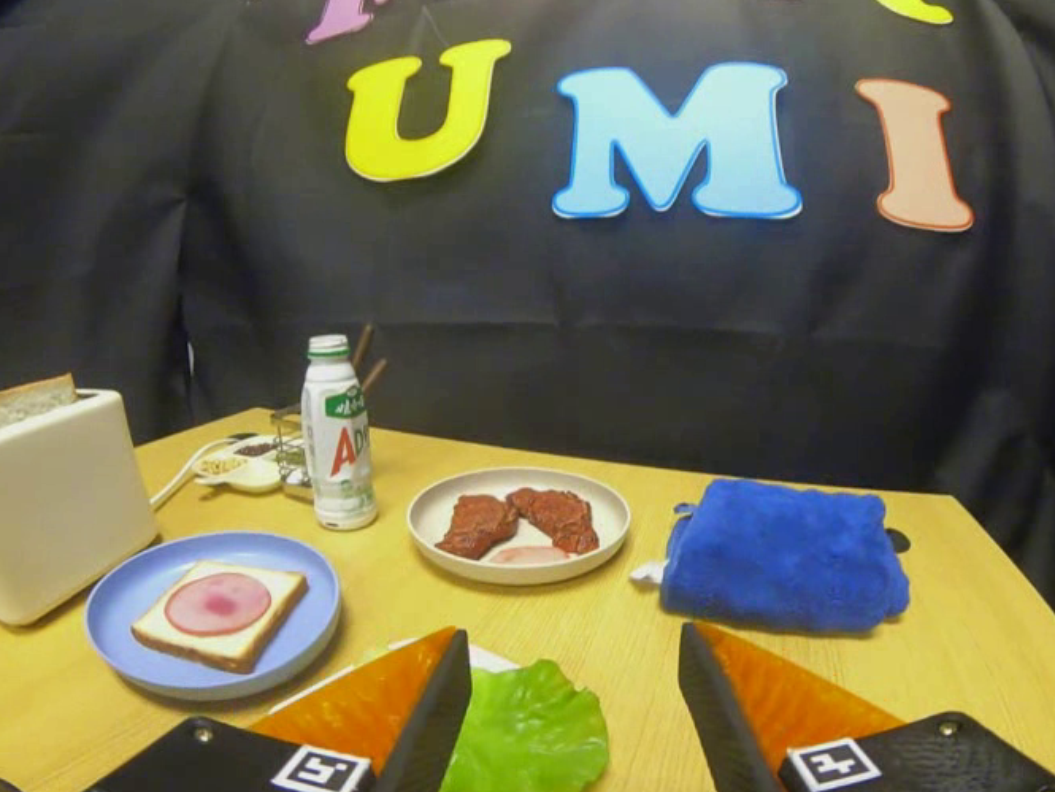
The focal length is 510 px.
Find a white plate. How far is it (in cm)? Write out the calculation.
Location: (430, 510)
Edge pixels: (408, 526), (627, 526)
Size in the image = 627 - 408 = 219 px
True size ≈ 20.3 cm
Depth = focal length · true size / size in the image = 510 · 20.3 / 219 = 47.3 cm
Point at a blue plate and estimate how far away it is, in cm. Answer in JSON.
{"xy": [318, 605], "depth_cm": 30.9}
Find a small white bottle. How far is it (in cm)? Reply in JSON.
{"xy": [332, 396], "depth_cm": 42.2}
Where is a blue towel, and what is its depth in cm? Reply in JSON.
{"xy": [782, 565], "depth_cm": 32.3}
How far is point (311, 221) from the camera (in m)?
0.750
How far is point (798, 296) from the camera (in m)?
0.627
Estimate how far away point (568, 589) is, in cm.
39.0
